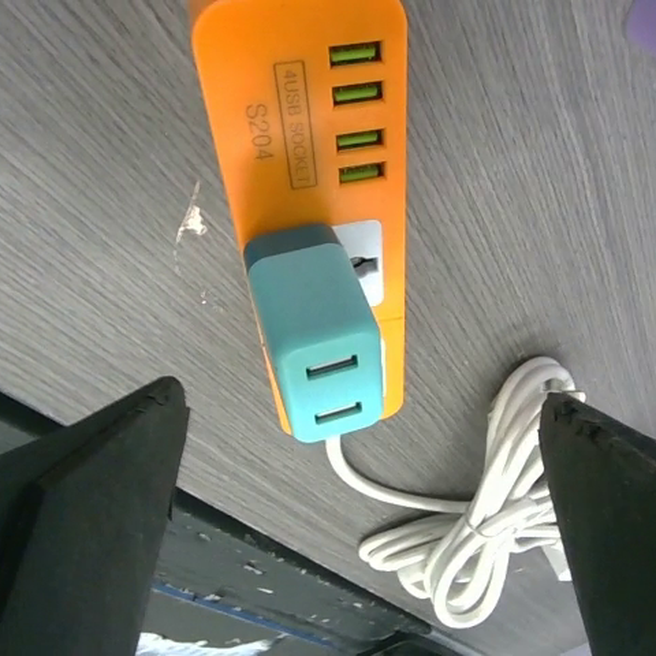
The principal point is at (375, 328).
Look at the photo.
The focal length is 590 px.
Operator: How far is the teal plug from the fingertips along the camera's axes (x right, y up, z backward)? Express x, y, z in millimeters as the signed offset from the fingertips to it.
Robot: (-10, 20, 14)
